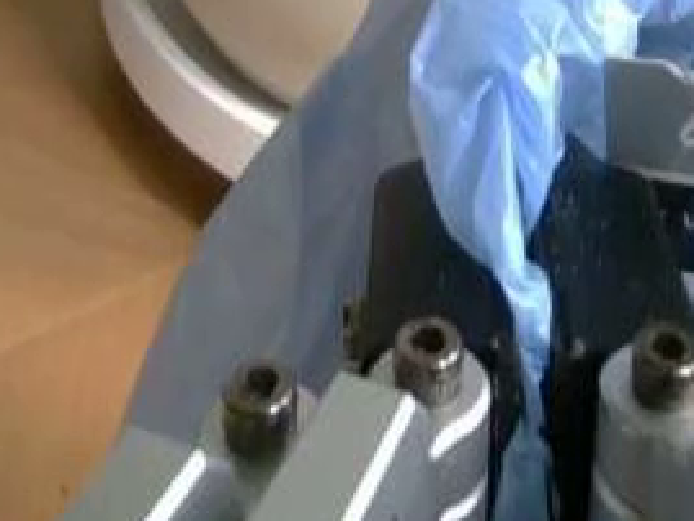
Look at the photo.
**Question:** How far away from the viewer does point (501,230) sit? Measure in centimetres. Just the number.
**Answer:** 9.8

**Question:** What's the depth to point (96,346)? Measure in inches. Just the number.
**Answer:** 23.2

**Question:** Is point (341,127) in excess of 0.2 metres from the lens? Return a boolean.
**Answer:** False

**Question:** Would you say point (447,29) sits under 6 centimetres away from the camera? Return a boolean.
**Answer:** False

